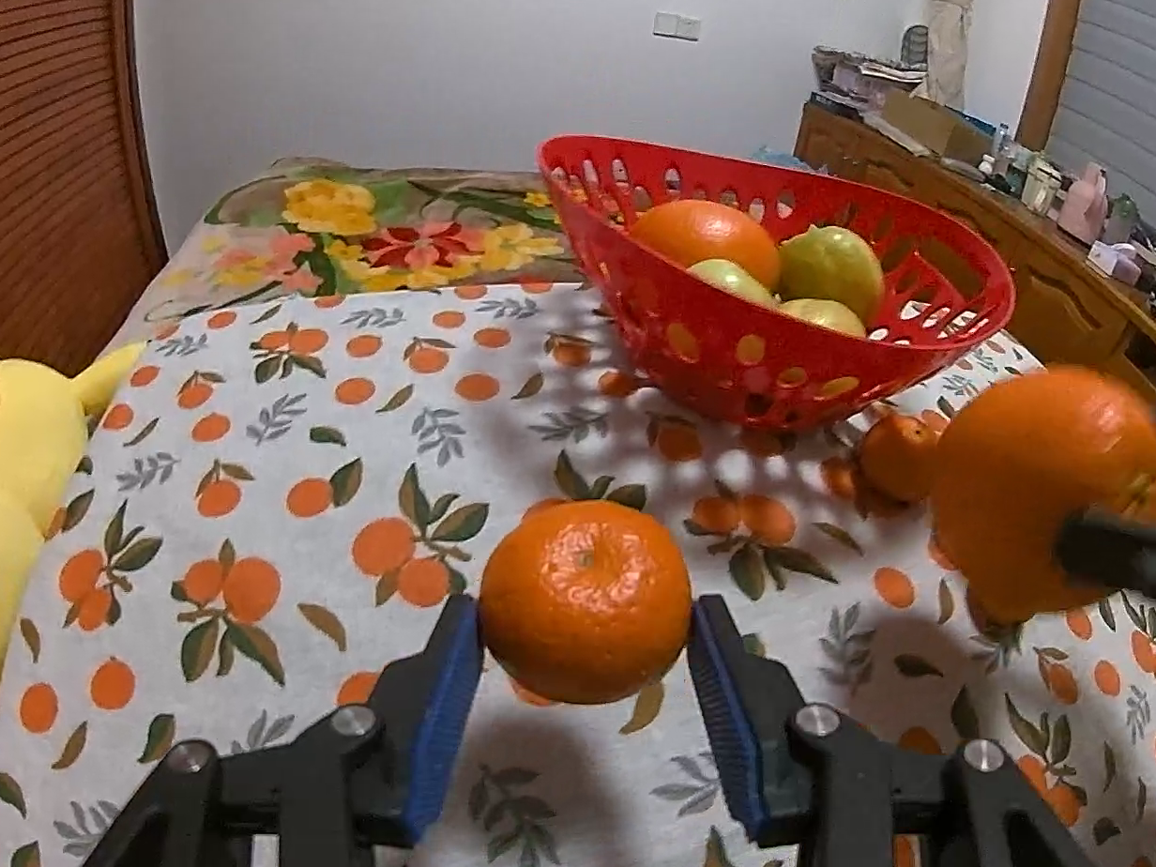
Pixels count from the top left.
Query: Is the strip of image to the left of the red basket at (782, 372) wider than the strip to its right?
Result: yes
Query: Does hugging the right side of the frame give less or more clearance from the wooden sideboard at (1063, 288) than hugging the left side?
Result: less
